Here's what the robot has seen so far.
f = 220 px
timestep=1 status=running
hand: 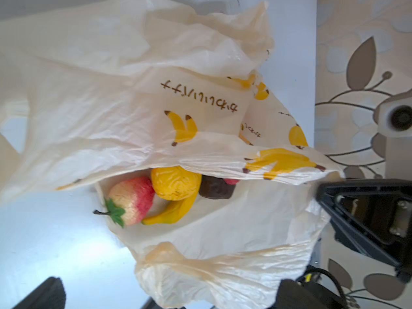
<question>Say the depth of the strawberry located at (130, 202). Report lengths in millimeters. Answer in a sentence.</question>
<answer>The strawberry located at (130, 202) lies at roughly 241 millimetres from the camera.</answer>
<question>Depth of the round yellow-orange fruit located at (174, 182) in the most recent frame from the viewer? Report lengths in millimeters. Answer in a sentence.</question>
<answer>The camera is separated from the round yellow-orange fruit located at (174, 182) in the most recent frame by 269 millimetres.</answer>
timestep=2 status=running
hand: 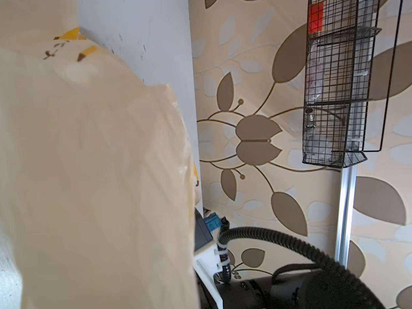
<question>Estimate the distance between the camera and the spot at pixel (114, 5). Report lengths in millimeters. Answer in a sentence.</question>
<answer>From the viewpoint of this photo, the spot at pixel (114, 5) is 400 millimetres away.</answer>
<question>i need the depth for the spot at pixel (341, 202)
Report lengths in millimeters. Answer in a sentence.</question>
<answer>In this image, the depth of the spot at pixel (341, 202) is roughly 638 millimetres.</answer>
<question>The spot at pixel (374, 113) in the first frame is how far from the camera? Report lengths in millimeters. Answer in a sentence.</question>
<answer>Seen from the camera, the spot at pixel (374, 113) in the first frame lies at a depth of 615 millimetres.</answer>
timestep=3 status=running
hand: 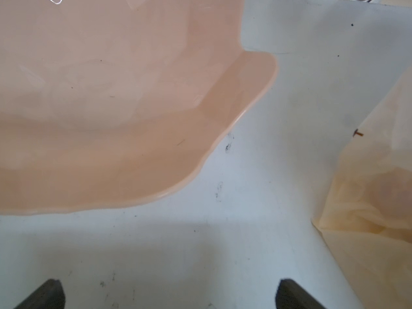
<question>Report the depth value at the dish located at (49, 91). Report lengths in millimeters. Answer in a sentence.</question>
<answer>From where the picture was taken, the dish located at (49, 91) is about 164 millimetres away.</answer>
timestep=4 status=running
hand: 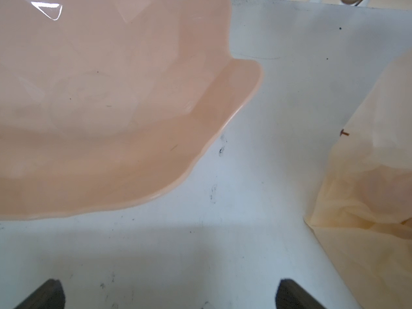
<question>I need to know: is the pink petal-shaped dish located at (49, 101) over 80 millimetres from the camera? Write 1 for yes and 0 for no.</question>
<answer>1</answer>
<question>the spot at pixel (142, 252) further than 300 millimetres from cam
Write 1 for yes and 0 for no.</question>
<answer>0</answer>
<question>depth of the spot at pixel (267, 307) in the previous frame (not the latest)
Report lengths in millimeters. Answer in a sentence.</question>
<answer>Relative to the camera, the spot at pixel (267, 307) in the previous frame (not the latest) sits at a depth of 132 millimetres.</answer>
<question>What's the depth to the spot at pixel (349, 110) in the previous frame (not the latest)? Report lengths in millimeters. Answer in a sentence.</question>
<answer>Relative to the camera, the spot at pixel (349, 110) in the previous frame (not the latest) sits at a depth of 248 millimetres.</answer>
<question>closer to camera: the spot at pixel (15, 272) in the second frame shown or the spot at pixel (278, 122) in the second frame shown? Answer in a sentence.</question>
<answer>Comparing the spot at pixel (15, 272) in the second frame shown with the spot at pixel (278, 122) in the second frame shown, the nearer to the camera is the spot at pixel (15, 272) in the second frame shown.</answer>
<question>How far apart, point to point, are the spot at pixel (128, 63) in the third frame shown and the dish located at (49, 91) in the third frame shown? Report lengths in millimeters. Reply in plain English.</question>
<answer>Straight-line distance, the spot at pixel (128, 63) in the third frame shown to the dish located at (49, 91) in the third frame shown: 73 millimetres.</answer>
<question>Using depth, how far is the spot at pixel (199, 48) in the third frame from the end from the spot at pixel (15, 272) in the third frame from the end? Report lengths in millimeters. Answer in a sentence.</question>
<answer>A straight line from the spot at pixel (199, 48) in the third frame from the end to the spot at pixel (15, 272) in the third frame from the end would be 710 millimetres long.</answer>
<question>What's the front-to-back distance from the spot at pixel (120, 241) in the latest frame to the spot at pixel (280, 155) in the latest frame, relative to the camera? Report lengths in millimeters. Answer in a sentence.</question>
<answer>Relative to the camera, the spot at pixel (280, 155) in the latest frame is deeper than the spot at pixel (120, 241) in the latest frame by 71 millimetres.</answer>
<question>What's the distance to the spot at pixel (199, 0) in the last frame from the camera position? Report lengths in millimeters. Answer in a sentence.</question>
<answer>The distance between the camera and the spot at pixel (199, 0) in the last frame comes out to 197 millimetres.</answer>
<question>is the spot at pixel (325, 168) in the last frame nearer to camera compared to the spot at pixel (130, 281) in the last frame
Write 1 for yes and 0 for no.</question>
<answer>0</answer>
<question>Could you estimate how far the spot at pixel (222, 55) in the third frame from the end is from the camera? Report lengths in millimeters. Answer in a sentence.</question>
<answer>Measured from the camera, the spot at pixel (222, 55) in the third frame from the end is 709 millimetres away.</answer>
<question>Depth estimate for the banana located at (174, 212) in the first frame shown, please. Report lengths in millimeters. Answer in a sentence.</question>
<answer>The distance from the camera to the banana located at (174, 212) in the first frame shown is 309 millimetres.</answer>
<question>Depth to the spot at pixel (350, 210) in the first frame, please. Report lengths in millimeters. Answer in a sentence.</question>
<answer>The spot at pixel (350, 210) in the first frame is at a depth of 211 millimetres.</answer>
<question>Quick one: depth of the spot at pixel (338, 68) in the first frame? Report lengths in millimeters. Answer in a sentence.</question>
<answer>The distance between the camera and the spot at pixel (338, 68) in the first frame comes out to 647 millimetres.</answer>
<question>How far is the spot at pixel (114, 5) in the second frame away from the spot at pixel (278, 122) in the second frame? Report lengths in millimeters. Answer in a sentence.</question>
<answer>A string stretched from the spot at pixel (114, 5) in the second frame to the spot at pixel (278, 122) in the second frame would measure 507 millimetres.</answer>
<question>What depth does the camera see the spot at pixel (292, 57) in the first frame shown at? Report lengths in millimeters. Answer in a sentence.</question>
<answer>From the lens, the spot at pixel (292, 57) in the first frame shown is about 540 millimetres away.</answer>
